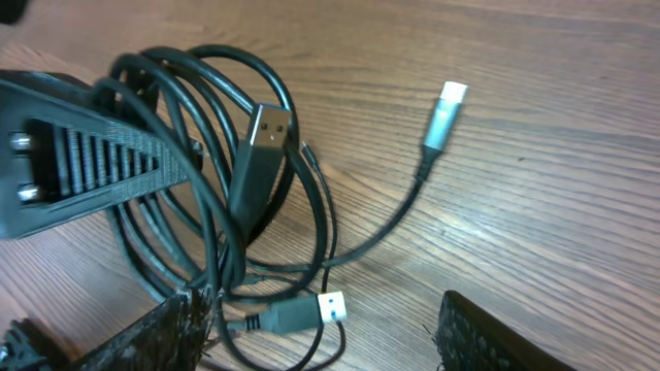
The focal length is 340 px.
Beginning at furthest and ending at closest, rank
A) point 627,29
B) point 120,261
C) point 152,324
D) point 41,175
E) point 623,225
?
1. point 120,261
2. point 627,29
3. point 623,225
4. point 41,175
5. point 152,324

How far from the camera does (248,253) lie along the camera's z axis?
382 mm

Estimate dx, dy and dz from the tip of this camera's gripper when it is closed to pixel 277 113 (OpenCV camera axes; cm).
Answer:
(-1.5, -5.6, 0.8)

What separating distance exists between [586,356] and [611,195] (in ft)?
0.435

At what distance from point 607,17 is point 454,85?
0.144 m

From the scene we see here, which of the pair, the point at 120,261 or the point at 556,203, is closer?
the point at 556,203

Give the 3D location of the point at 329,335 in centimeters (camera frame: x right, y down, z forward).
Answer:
(0.2, 15.2, 33.3)

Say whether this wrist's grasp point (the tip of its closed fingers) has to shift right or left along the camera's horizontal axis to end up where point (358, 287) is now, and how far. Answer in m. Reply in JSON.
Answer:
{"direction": "right", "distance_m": 0.031}

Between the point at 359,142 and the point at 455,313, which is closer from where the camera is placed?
the point at 455,313

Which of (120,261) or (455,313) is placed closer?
(455,313)

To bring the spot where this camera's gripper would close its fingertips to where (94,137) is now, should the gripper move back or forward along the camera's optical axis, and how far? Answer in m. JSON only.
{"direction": "forward", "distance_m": 0.044}

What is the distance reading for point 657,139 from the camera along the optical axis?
27.6cm

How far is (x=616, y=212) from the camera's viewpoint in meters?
0.275

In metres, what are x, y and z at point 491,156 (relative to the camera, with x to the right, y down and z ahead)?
(0.156, -0.026, 0.317)

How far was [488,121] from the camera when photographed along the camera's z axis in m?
0.324

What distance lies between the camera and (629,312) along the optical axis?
260 millimetres

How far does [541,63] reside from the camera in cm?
31.8

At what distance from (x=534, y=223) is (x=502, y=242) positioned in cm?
3.2

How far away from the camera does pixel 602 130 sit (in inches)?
11.43

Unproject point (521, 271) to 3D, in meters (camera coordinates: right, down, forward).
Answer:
(0.169, 0.077, 0.289)

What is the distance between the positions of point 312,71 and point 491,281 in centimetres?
29.6

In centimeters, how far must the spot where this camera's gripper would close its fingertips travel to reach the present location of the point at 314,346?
27.3

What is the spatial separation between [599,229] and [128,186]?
343 mm

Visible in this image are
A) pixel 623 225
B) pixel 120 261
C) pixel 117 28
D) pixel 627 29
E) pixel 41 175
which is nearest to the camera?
pixel 41 175

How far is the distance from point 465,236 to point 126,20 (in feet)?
1.999

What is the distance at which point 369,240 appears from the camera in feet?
1.109

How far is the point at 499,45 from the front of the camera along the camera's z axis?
1.098 ft
